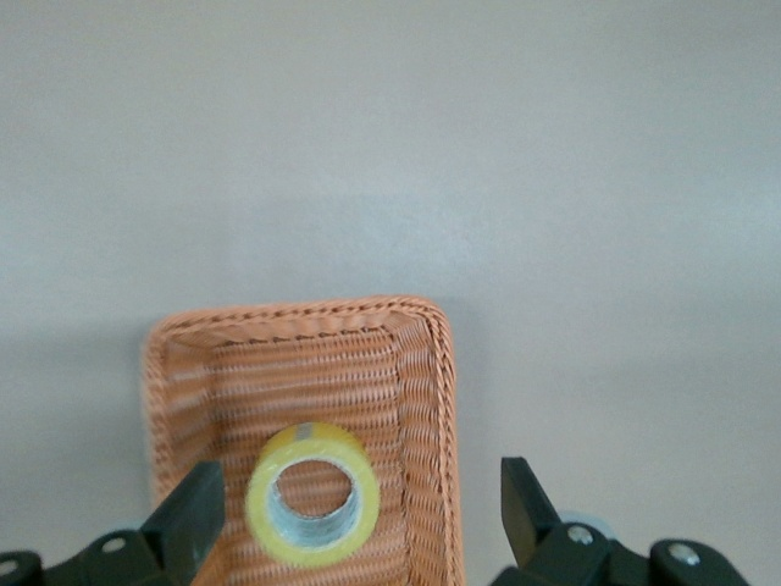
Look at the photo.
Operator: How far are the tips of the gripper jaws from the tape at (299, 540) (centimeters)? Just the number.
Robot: 29.3
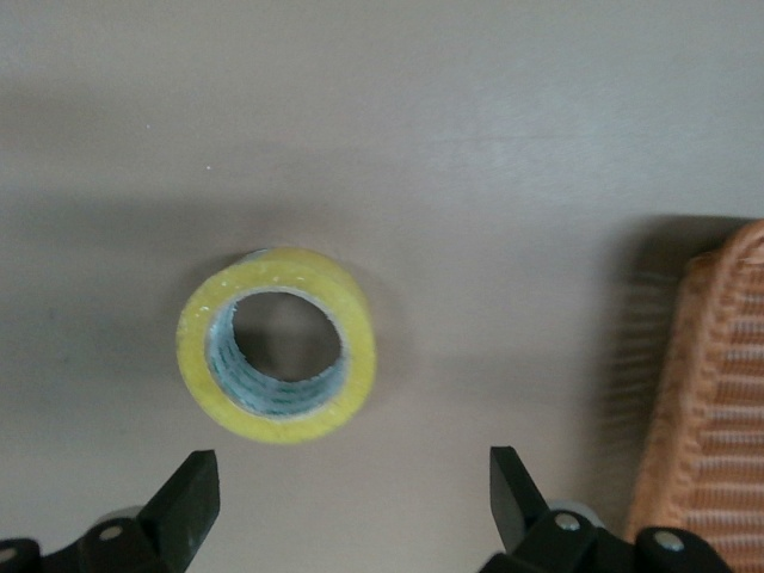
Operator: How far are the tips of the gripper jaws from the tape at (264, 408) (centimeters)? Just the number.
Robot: 11.7
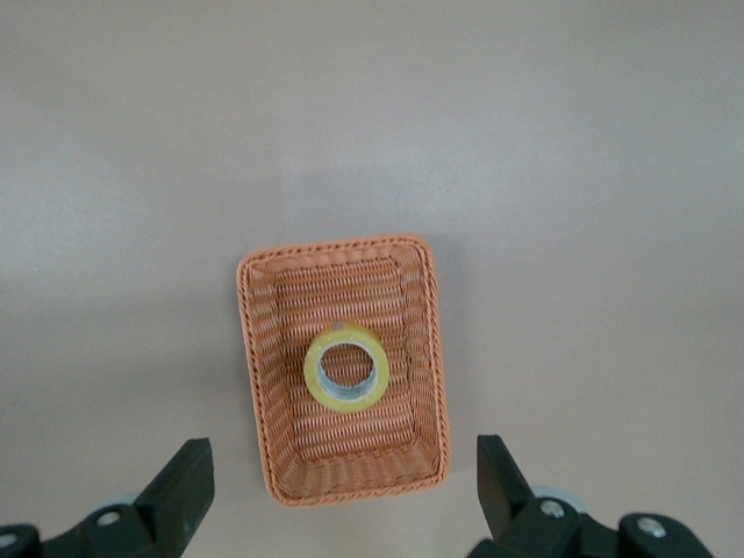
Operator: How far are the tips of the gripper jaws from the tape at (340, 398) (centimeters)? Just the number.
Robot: 44.0
